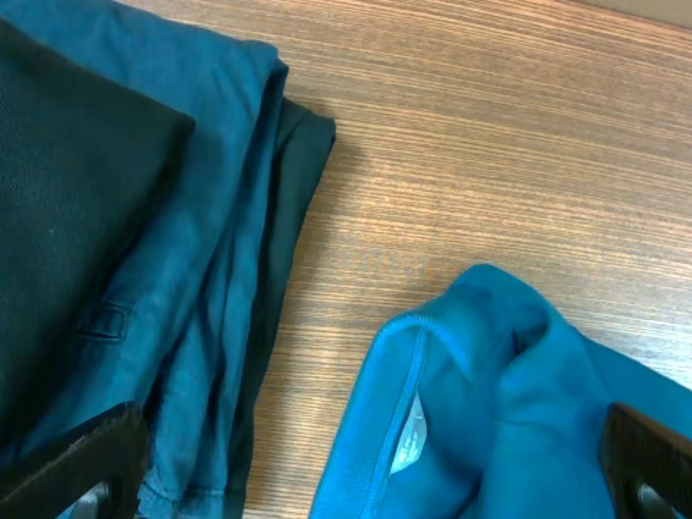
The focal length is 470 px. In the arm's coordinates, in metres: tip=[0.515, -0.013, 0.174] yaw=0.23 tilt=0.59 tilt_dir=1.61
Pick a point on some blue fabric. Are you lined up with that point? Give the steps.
Blue fabric: pixel (160, 339)
Where the gripper would land: (337, 354)
Offset right in the picture ≈ -0.074 m
Offset up in the picture ≈ 0.013 m
Picture right, in the arm's axes = (cos(yaw), sin(yaw)) = (cos(0.23), sin(0.23)) = (0.974, 0.228)
Picture up, in the arm's axes = (-sin(yaw), cos(yaw)) = (-0.228, 0.974)
Move = offset right · picture right + offset up · picture up = -0.074 · (0.974, 0.228) + 0.013 · (-0.228, 0.974) = (-0.075, -0.004) m
Goal = tip + move = (0.515, -0.013) + (-0.075, -0.004) = (0.440, -0.017) m
Length of the move = √((-0.075)² + (-0.004)²) = 0.075 m
Lined up (within 0.02 m)? 0.075 ≥ 0.02, so no
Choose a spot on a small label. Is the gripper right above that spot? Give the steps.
Small label: pixel (413, 451)
Where the gripper would land: (337, 354)
Offset right in the picture ≈ 0.041 m
Offset up in the picture ≈ -0.050 m
Picture right, in the arm's axes = (cos(yaw), sin(yaw)) = (cos(0.23), sin(0.23)) = (0.974, 0.228)
Picture up, in the arm's axes = (-sin(yaw), cos(yaw)) = (-0.228, 0.974)
Move = offset right · picture right + offset up · picture up = 0.041 · (0.974, 0.228) + (-0.050) · (-0.228, 0.974) = (0.051, -0.039) m
Goal = tip + move = (0.515, -0.013) + (0.051, -0.039) = (0.566, -0.052) m
Length of the move = √(0.051² + (-0.039)²) = 0.064 m
Lined up (within 0.02 m)? 0.064 ≥ 0.02, so no
